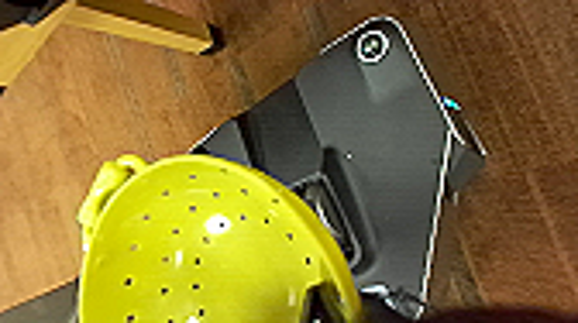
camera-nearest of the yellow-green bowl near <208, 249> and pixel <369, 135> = the yellow-green bowl near <208, 249>
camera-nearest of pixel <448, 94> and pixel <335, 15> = pixel <448, 94>
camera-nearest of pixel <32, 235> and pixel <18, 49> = pixel <18, 49>
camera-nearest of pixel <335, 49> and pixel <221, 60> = pixel <335, 49>
